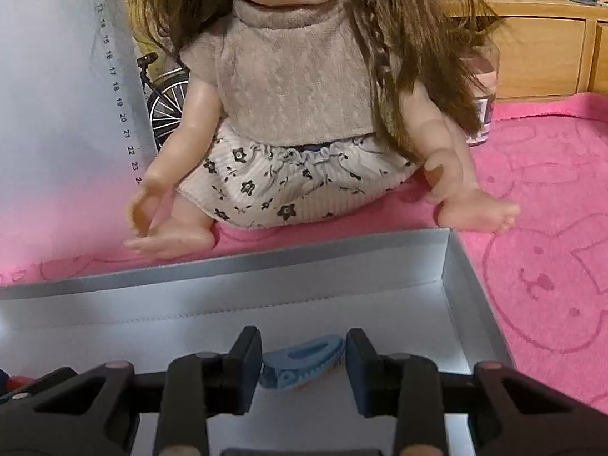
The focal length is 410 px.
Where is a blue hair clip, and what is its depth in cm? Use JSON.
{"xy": [302, 362], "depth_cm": 15.9}
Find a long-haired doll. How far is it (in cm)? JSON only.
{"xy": [301, 105], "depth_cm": 21.7}
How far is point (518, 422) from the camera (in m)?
0.060
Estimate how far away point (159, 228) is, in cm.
22.8
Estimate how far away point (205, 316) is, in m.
0.196
